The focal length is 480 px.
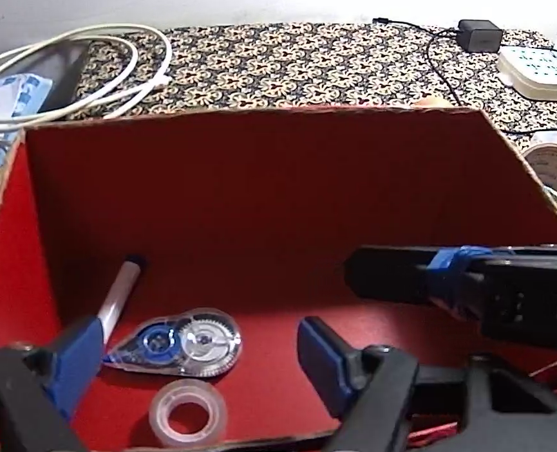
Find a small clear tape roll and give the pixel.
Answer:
(186, 416)

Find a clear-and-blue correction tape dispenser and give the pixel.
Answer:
(186, 347)

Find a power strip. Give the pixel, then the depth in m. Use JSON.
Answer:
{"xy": [547, 74], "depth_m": 0.555}

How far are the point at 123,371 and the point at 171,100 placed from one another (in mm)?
312

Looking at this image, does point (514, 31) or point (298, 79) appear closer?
point (298, 79)

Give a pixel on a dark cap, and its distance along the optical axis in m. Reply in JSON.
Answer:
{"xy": [138, 261], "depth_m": 0.325}

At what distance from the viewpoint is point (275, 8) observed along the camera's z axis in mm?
639

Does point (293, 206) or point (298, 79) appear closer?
point (293, 206)

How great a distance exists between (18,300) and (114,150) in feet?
0.33

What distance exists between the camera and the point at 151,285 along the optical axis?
323mm

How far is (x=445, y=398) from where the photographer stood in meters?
0.10

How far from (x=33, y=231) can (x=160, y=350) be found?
105 millimetres

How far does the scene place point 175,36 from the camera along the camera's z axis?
0.60m

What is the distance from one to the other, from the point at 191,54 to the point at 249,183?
344 mm

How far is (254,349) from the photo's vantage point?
0.30 metres

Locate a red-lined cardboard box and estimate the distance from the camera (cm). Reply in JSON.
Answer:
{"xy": [257, 180], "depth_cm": 29.6}

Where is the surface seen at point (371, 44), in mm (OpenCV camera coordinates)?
(135, -249, 623)

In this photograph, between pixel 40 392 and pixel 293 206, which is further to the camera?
pixel 293 206

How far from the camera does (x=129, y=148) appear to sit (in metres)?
0.26

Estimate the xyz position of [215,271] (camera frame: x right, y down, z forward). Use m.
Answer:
(-0.044, 0.032, 0.336)

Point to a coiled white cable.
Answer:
[58,82]

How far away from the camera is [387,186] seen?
317 millimetres

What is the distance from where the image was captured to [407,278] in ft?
0.48
